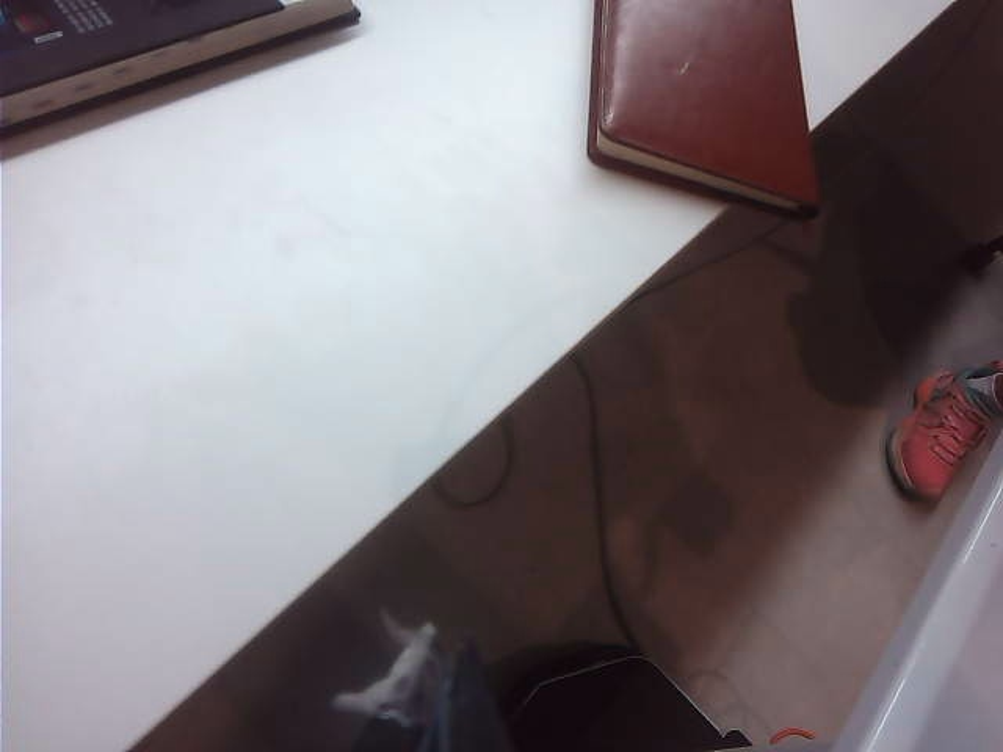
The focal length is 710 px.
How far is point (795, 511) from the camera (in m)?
1.250
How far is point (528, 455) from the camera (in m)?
1.148
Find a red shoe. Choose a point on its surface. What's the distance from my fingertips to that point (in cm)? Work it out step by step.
Where the fingertips would meet: pixel (445, 663), depth ≈ 9.5 cm
Red shoe: pixel (931, 442), depth ≈ 129.0 cm
Forward = object depth − fingertip depth = 129.0 − 9.5 = 119.5 cm
Right of the fingertips ≈ 76.1 cm
Down from the fingertips ≈ 7.9 cm
Distance = √(forward² + right² + down²) = √(119.5² + 76.1² + 7.9²) = 141.9 cm
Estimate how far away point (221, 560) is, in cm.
27.2
